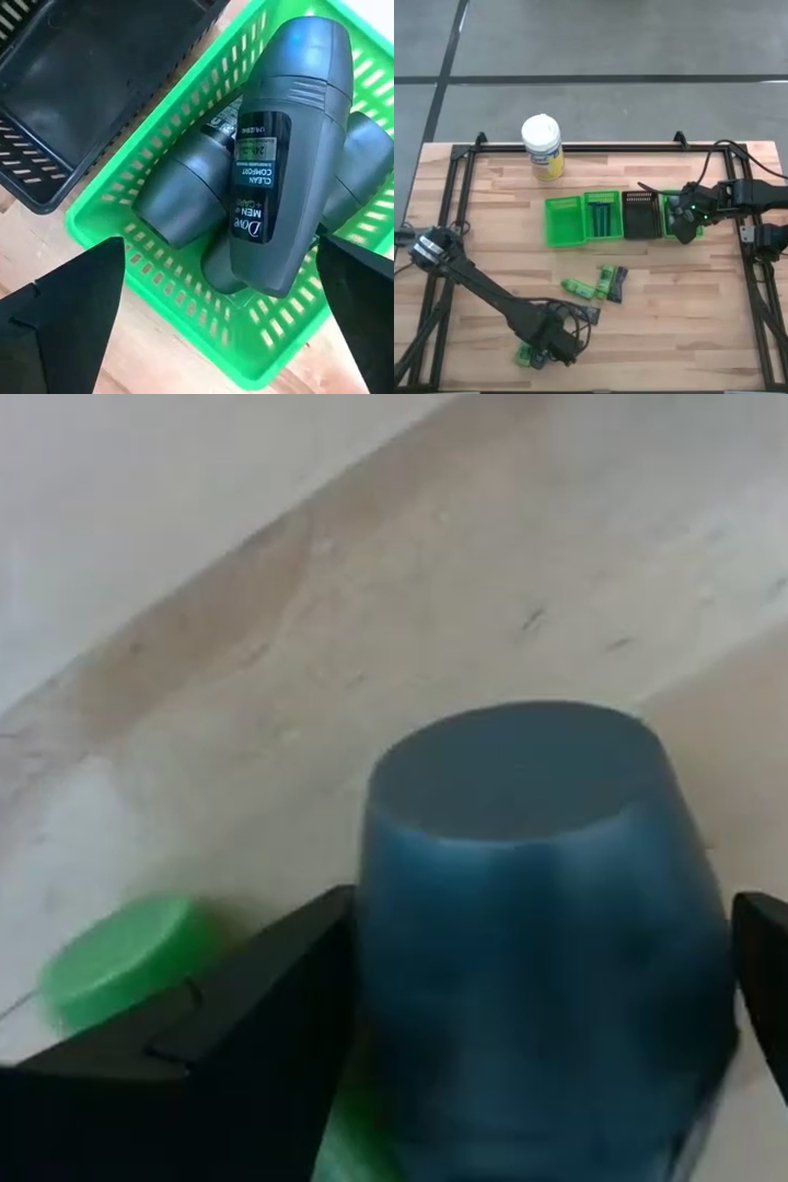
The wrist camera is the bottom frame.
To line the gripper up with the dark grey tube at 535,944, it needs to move 0.4 centimetres to the left.
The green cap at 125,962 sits 6.1 centimetres from the gripper's fingertips.
